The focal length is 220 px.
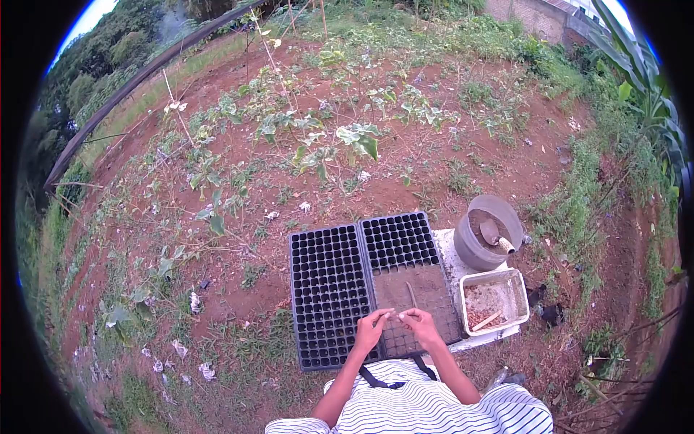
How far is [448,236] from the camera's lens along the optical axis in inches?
34.44

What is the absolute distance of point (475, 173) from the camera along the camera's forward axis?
1.904 meters

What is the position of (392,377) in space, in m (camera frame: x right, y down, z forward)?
(0.091, 0.395, 0.445)

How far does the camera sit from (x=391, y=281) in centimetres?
73.6

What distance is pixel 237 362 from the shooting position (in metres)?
1.214

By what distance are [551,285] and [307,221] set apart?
2075mm

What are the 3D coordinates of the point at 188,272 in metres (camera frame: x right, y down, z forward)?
(-1.619, 0.518, 1.647)

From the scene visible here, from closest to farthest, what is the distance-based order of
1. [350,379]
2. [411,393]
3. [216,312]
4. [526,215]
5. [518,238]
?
[411,393]
[350,379]
[518,238]
[216,312]
[526,215]

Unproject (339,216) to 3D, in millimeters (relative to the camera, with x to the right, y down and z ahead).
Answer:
(-127, -18, 1705)

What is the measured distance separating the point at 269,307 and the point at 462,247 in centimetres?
130.6

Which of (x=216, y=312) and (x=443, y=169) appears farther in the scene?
(x=443, y=169)

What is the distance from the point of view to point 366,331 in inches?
19.96

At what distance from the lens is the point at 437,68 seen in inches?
121.15

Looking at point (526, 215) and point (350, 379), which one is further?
point (526, 215)

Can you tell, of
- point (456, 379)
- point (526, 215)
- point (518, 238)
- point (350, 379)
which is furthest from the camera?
point (526, 215)

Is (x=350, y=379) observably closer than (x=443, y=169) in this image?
Yes

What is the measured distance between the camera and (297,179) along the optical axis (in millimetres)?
2024

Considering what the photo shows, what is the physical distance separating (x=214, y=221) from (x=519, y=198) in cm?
244.3

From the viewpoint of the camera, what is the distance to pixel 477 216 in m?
0.775

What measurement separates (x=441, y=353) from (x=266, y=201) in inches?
73.46

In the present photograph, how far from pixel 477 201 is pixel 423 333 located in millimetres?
552

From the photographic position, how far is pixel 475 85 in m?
2.712

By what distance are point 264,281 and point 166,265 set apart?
1.105 meters
